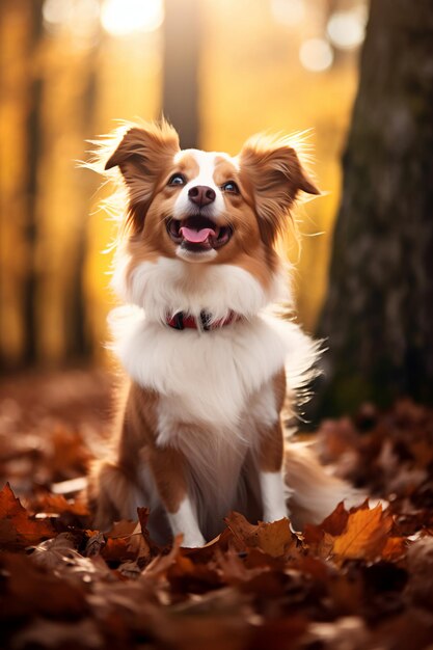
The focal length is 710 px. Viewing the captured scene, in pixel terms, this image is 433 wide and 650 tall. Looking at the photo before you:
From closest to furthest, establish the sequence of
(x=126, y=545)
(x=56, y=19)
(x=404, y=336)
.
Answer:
(x=126, y=545)
(x=404, y=336)
(x=56, y=19)

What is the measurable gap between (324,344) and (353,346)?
0.76ft

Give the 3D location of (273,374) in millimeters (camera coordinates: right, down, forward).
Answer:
(276, 239, 3457)

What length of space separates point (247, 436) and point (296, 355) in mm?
631

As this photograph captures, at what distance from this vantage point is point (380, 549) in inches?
97.0

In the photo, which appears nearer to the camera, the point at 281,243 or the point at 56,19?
the point at 281,243

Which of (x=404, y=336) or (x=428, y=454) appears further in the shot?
(x=404, y=336)

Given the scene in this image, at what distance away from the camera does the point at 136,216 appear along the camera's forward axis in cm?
380

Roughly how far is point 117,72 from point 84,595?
1672 cm

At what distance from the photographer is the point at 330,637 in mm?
1789

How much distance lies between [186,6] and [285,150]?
16.0 ft

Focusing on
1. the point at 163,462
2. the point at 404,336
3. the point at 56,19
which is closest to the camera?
the point at 163,462

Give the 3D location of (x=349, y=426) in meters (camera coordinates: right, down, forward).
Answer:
(0.91, 0.70, 4.91)

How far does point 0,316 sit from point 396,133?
2271 cm

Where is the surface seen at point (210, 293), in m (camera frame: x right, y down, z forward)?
(-0.03, -0.16, 3.53)

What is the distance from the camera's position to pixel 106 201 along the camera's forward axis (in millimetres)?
3939

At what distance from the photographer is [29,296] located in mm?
21000

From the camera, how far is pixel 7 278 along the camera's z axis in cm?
2231

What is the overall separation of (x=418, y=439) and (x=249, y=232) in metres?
1.74

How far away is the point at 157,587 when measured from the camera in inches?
87.5

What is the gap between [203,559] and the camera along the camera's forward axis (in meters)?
2.68

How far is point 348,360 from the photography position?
5.33 m

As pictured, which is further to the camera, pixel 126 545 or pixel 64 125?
pixel 64 125
